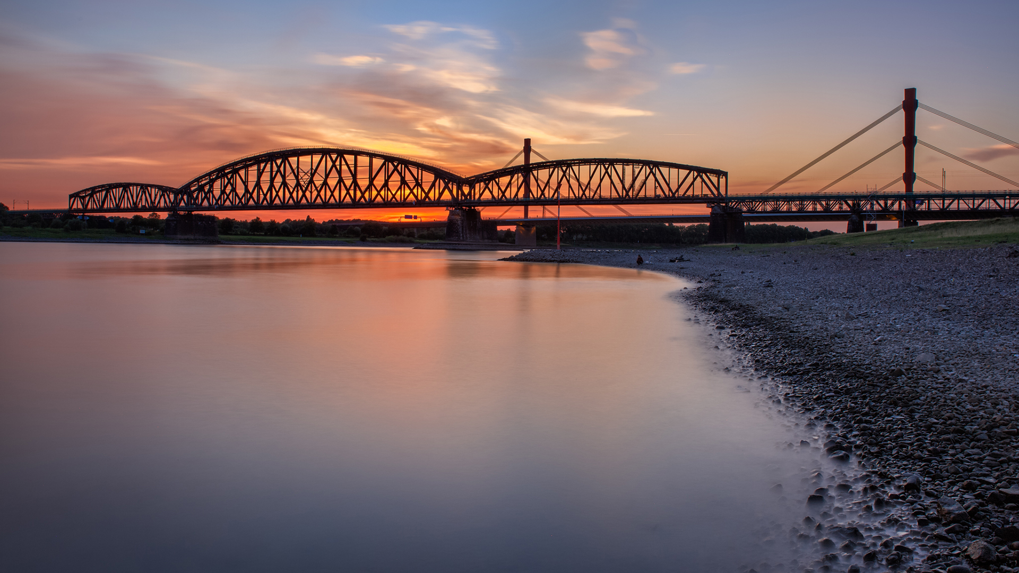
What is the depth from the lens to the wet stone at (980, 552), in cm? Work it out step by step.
Edge pixels: (966, 553), (997, 553)
True size across the line of sight ≈ 22.3 cm
Size in the image = 997 - 966 = 31 px
Focal length ≈ 610 px
Distance from the camera = focal length × true size / size in the image = 610 × 22.3 / 31 = 438.8 cm
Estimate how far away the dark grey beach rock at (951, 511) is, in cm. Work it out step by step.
Edge pixels: (938, 513), (967, 513)
True size across the line of sight ≈ 24.8 cm
Size in the image = 967 - 938 = 29 px
Distance from the camera = focal length × true size / size in the image = 610 × 24.8 / 29 = 521.7 cm
